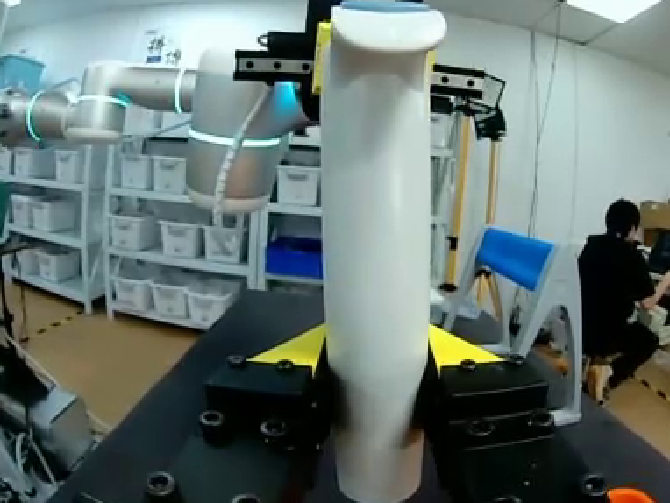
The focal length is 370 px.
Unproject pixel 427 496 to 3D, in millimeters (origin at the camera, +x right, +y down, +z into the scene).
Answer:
(87, 271, 329)

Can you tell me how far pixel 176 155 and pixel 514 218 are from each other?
106.90 inches

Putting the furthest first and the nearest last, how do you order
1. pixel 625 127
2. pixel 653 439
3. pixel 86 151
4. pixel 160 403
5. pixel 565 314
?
pixel 625 127 > pixel 86 151 > pixel 653 439 > pixel 160 403 > pixel 565 314

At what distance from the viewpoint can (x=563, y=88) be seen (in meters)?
2.498

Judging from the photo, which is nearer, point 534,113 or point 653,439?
point 653,439

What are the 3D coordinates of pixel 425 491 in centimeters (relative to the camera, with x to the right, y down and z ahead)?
(8.8, 27.0, 33.8)

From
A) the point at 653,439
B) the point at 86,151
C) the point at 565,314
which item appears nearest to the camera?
the point at 565,314

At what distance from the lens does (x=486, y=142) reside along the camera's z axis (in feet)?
8.506

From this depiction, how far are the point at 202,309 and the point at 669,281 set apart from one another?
2.715m

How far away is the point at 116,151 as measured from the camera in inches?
93.95

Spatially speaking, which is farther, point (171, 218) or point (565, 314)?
point (171, 218)

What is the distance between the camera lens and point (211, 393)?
0.233ft

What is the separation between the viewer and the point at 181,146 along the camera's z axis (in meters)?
2.635

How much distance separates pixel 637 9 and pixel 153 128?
3613 millimetres

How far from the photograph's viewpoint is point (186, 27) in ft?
8.410

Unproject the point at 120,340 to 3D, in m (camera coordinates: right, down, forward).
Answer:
(-1.408, 0.627, 2.088)

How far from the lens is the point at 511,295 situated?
8.996 ft

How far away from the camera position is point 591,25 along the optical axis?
204.5cm

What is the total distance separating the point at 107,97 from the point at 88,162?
6.745 ft

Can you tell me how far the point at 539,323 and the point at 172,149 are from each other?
2.850 metres

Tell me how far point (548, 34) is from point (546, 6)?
0.501 metres

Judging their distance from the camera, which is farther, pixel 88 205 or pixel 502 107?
pixel 502 107

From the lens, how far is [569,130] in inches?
100.43
